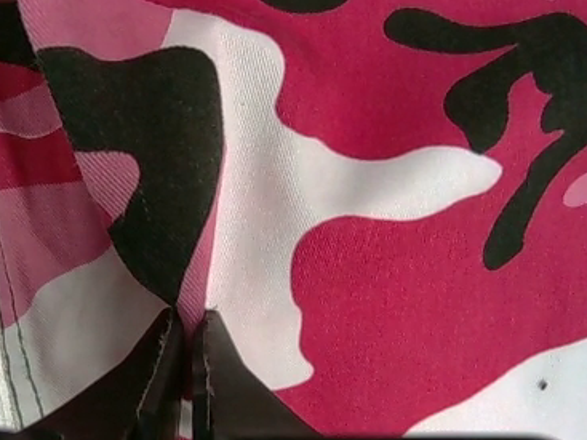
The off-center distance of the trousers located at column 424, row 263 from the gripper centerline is 7 centimetres right.
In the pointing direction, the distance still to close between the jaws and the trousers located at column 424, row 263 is 3 centimetres.
